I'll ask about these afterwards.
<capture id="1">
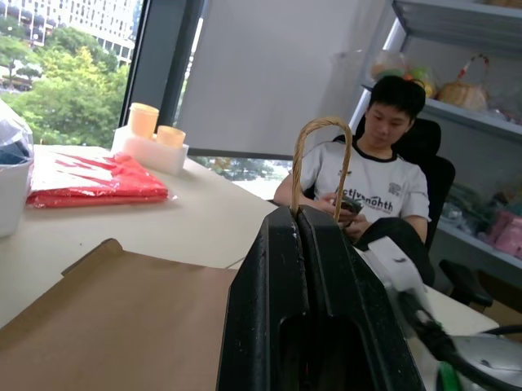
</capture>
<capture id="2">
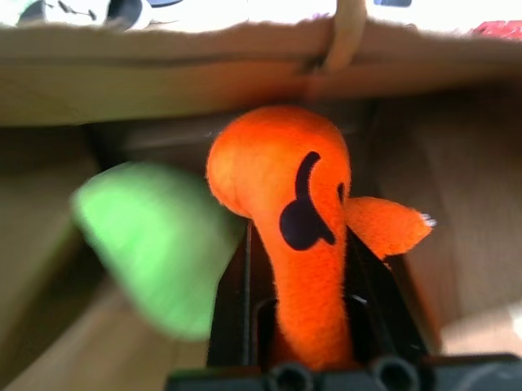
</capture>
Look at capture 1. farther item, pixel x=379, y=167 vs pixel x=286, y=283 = pixel x=379, y=167
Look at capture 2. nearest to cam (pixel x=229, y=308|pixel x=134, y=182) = pixel x=229, y=308
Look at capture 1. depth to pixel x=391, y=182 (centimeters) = 99
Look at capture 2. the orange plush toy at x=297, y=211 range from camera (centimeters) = 6
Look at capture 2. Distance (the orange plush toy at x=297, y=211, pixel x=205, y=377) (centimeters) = 3
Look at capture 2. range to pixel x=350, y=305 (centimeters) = 6
